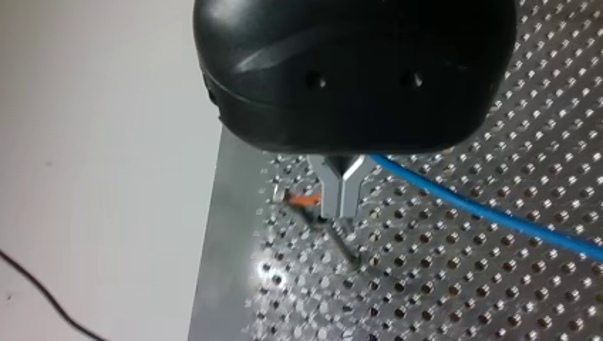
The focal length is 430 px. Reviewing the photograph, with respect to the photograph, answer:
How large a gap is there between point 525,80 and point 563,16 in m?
0.076

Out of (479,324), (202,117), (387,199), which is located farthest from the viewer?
(202,117)

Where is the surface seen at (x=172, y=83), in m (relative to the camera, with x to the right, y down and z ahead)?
(-0.145, -0.110, 0.471)

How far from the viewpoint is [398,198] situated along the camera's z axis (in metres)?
0.363

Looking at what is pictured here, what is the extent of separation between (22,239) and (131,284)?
14.0cm

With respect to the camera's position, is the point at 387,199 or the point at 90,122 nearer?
the point at 387,199

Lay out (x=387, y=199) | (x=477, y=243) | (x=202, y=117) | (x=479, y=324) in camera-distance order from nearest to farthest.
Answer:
(x=479, y=324)
(x=477, y=243)
(x=387, y=199)
(x=202, y=117)

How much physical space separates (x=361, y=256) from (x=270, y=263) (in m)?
0.077

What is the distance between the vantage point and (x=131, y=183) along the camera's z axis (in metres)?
0.430

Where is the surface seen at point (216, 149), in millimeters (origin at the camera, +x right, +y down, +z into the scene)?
(-88, -33, 424)

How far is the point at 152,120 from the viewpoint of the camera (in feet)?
1.496

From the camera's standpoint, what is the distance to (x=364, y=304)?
337 mm

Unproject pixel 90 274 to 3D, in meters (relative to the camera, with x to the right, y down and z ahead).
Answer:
(-0.201, 0.085, 0.404)

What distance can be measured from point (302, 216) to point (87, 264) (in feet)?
0.692

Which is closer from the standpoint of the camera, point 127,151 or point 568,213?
point 568,213

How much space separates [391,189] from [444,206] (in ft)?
0.146

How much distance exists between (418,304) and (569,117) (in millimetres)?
199

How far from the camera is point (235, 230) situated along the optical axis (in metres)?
0.383

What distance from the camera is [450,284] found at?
0.328m

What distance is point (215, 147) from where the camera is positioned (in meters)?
0.426

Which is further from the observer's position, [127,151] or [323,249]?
[127,151]

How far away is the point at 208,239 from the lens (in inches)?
15.22

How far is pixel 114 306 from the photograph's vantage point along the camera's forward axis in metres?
0.388
